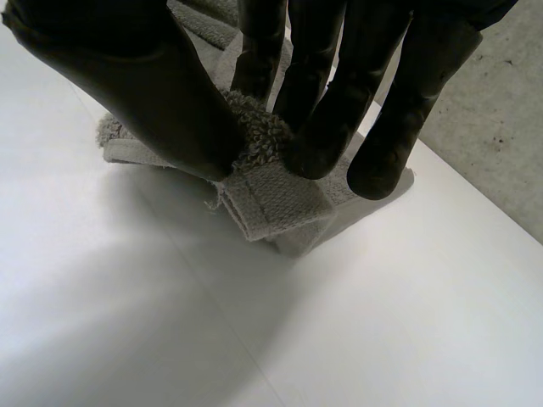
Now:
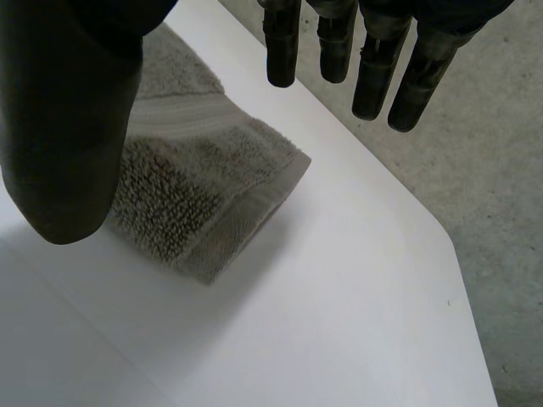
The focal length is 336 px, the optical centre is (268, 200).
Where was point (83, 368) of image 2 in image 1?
out of view
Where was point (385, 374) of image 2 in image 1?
out of view
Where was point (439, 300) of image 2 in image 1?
out of view
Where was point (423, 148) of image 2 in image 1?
out of view
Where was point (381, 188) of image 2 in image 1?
out of view
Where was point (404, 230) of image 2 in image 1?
out of view
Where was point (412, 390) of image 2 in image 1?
out of view
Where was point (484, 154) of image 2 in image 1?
out of view
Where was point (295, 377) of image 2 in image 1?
out of view
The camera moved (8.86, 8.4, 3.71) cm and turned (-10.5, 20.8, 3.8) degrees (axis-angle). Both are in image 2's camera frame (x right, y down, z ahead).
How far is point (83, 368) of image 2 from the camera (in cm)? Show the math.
Same point in image 1: out of view, so can't triangulate
Estimated depth ≈ 11.8 cm
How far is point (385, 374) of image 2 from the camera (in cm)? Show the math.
Same point in image 1: out of view, so can't triangulate
Estimated depth ≈ 22.3 cm
